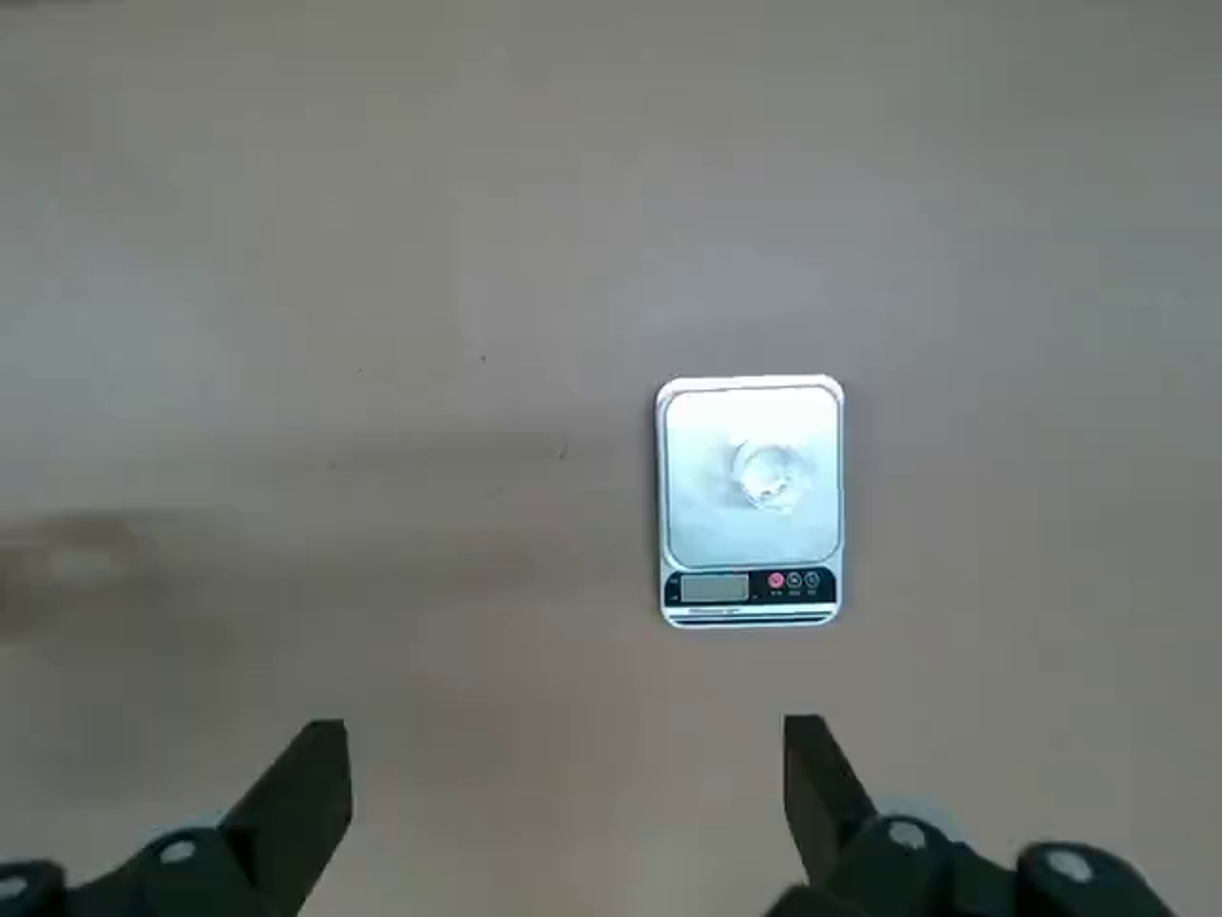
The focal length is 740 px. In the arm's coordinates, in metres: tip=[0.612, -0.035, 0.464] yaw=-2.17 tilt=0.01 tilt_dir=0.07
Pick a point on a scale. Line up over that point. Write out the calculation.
Scale: pixel (747, 501)
Going straight down, the gripper lands at: (609, 469)
Error right in the image ≈ 0.108 m
Error up in the image ≈ -0.023 m
Image right, in the arm's axes = (cos(yaw), sin(yaw)) = (cos(-2.17), sin(-2.17)) = (-0.564, -0.826)
Image up, in the arm's axes = (-sin(yaw), cos(yaw)) = (0.826, -0.564)
Move = error right × image right + error up × image up = 0.108 × (-0.564, -0.826) + (-0.023) × (0.826, -0.564) = (-0.080, -0.076) m
Goal = tip + move = (0.612, -0.035) + (-0.080, -0.076) = (0.532, -0.111) m
Length of the move = √((-0.080)² + (-0.076)²) = 0.110 m
Lined up before the move (within 0.02 m)? 0.110 ≥ 0.02, so no
